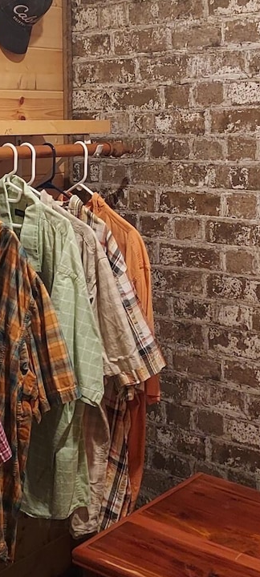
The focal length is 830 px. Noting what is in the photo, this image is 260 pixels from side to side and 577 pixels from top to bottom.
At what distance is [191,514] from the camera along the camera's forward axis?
83.9 inches

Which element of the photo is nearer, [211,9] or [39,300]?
[39,300]

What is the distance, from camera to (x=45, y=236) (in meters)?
1.98

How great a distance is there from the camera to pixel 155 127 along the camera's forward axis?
96.5 inches

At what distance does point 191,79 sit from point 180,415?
0.99m

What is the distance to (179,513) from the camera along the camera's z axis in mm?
2139

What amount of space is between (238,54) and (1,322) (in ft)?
3.29

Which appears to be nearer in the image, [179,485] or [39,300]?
[39,300]

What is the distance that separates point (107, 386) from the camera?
84.9 inches

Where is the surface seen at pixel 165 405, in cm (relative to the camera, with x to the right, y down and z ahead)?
(11, 35, 257)

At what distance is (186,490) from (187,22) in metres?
1.30

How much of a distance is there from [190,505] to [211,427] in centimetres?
33

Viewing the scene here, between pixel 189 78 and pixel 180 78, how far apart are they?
1.4 inches

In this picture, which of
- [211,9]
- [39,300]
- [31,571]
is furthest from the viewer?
[31,571]

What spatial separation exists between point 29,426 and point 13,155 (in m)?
0.64

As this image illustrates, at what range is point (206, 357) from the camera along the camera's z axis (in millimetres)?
2449

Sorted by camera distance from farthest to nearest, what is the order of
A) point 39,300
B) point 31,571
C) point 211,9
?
point 31,571 → point 211,9 → point 39,300

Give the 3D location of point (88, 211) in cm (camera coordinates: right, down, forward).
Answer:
(-11, -20, 217)

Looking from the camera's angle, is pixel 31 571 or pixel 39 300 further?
pixel 31 571

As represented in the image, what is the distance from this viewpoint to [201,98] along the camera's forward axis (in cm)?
234

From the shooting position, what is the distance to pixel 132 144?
2.51m

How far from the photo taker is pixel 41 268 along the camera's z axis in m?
2.00

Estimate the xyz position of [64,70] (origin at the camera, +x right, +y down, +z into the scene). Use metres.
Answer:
(-0.21, -0.71, 2.63)
